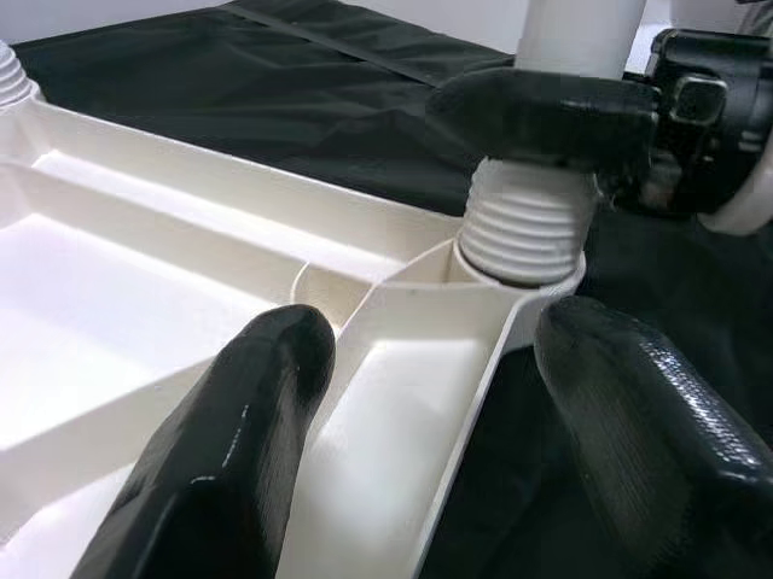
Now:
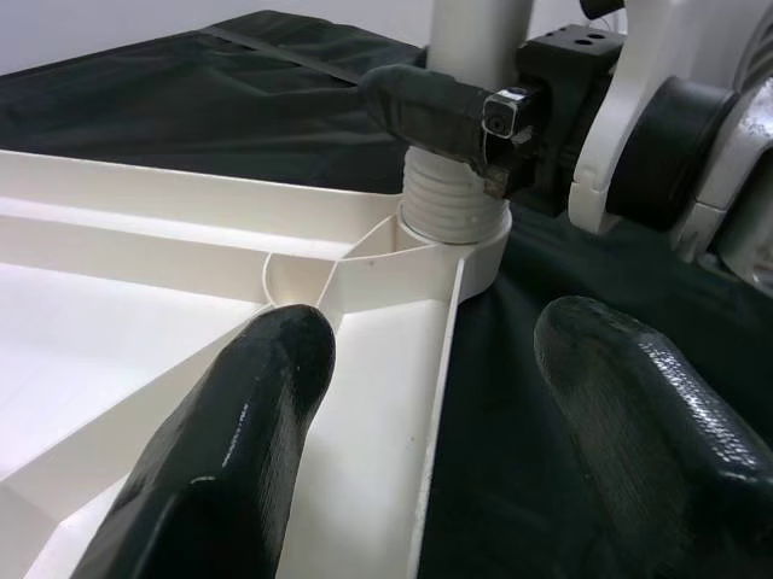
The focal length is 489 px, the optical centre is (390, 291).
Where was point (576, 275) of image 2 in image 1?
hidden
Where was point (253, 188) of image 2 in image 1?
moved
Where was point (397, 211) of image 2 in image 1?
moved
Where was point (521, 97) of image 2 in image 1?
moved
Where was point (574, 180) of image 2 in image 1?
moved
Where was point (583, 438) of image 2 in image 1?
on the gripper
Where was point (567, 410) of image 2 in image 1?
on the gripper
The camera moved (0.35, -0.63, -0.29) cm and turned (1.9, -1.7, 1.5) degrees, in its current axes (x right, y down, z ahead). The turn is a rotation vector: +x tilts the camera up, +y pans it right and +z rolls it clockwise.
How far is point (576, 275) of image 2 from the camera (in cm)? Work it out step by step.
In image 1: hidden, so can't triangulate
Depth by eye ≈ 29.1 cm
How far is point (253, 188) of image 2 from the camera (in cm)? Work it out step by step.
In image 1: it moved, so can't triangulate
Depth by eye ≈ 24.6 cm
